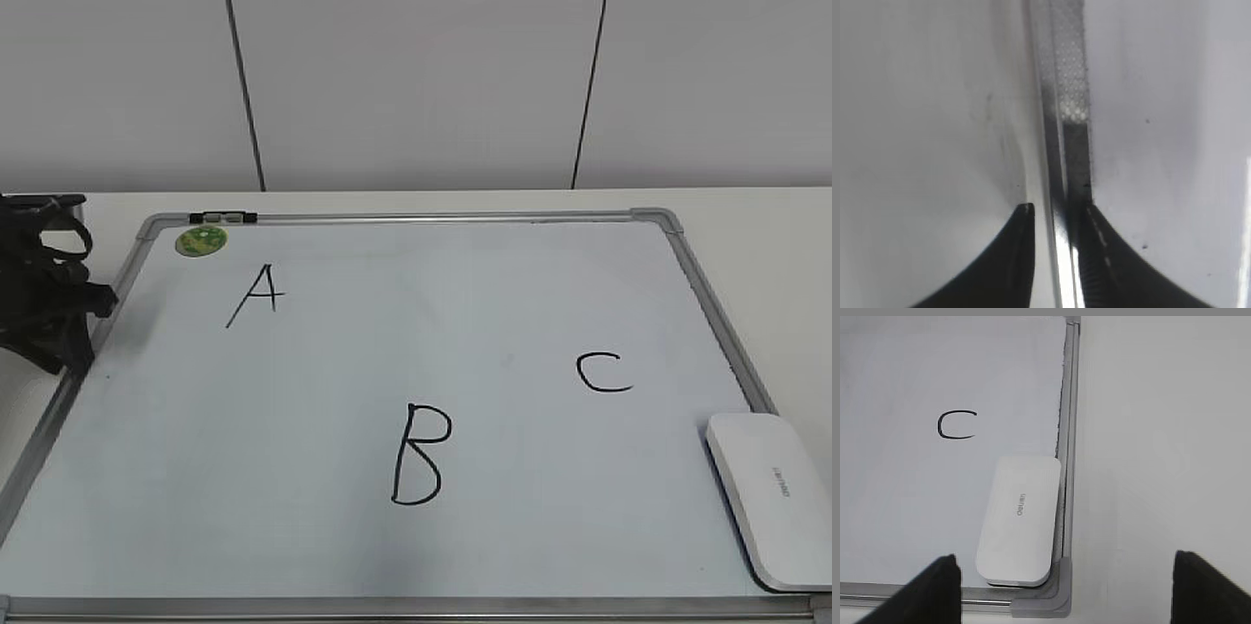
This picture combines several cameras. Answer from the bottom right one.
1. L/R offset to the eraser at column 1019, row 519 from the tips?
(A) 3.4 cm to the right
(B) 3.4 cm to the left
(B)
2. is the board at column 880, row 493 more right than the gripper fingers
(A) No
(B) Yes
(A)
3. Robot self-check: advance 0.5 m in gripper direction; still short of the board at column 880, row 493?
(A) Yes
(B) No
(B)
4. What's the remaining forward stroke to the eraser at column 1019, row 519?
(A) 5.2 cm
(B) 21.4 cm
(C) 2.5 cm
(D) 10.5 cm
(B)
